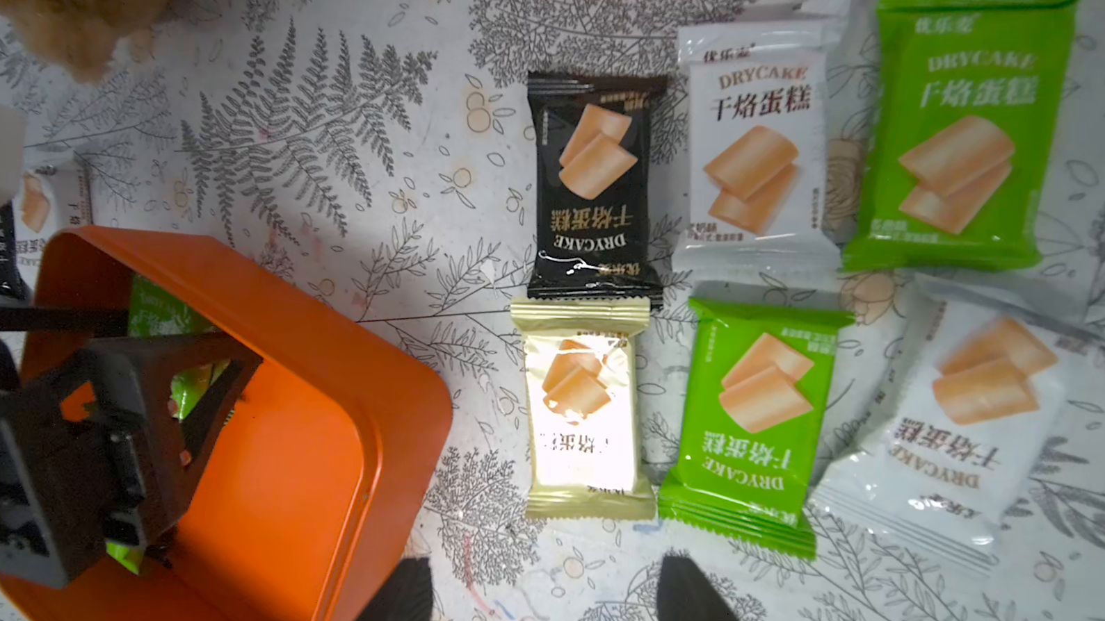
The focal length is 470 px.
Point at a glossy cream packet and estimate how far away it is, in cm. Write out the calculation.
Pixel: (590, 480)
Edge pixels: (579, 300), (586, 517)
Span in pixels = √((586 − 579)² + (517 − 300)²) = 217 px
Real span ≈ 8.0 cm
Distance = focal length × real span / span in pixels = 470 × 8.0 / 217 = 17.3 cm
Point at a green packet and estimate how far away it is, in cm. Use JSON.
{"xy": [975, 37], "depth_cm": 13.9}
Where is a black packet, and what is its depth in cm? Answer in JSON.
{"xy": [590, 262], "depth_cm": 17.7}
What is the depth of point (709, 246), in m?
0.17
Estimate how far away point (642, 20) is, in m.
0.18
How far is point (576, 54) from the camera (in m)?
0.19
